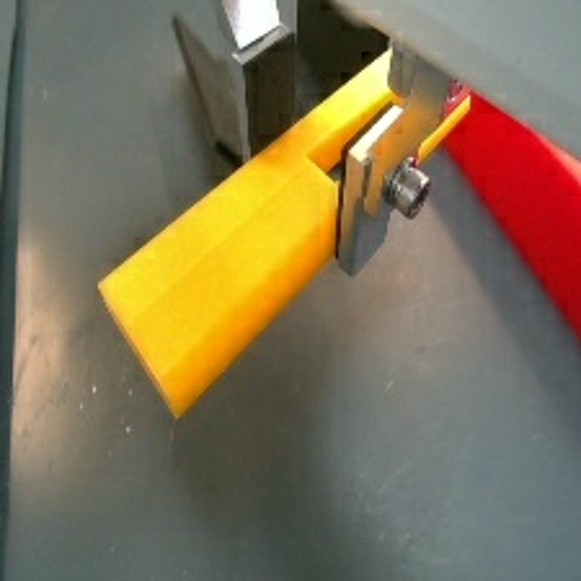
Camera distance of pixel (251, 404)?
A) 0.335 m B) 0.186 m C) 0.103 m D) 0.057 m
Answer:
B)
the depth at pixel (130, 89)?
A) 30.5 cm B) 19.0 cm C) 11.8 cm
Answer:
A)
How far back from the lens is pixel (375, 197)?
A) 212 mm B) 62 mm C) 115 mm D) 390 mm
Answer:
C)
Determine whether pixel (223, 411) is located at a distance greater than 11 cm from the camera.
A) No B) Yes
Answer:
B)
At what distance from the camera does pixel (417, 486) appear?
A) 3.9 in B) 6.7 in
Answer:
B)
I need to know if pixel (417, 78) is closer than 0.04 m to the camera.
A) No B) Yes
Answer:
A)
